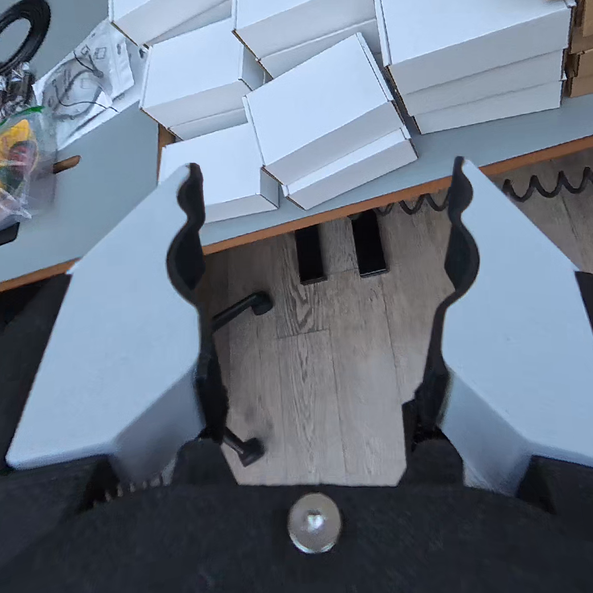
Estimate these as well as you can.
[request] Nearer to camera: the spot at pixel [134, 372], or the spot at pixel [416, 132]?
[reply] The spot at pixel [134, 372]
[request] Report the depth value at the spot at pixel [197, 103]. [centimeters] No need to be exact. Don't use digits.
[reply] Fifty-six centimetres
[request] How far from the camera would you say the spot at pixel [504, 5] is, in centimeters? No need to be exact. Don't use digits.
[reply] Thirty-three centimetres
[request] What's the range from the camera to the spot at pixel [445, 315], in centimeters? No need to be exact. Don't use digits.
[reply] Eight centimetres
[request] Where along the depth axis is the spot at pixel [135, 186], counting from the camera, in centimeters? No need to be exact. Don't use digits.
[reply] Sixty-six centimetres
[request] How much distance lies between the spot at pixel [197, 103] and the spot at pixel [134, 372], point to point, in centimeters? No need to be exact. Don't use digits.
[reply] Fifty-six centimetres
